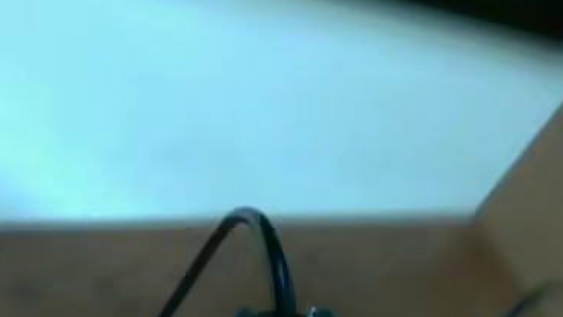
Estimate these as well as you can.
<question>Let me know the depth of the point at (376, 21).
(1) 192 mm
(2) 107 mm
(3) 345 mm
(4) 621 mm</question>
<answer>4</answer>
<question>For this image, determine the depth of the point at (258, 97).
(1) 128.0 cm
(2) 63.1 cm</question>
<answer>2</answer>
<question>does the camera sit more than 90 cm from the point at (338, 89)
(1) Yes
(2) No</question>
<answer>2</answer>
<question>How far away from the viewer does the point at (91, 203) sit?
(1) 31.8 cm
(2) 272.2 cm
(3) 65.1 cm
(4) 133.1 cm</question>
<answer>3</answer>
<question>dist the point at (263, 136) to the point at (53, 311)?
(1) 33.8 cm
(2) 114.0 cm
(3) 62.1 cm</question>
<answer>1</answer>
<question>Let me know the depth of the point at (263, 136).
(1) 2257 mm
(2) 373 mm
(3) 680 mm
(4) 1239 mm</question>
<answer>3</answer>
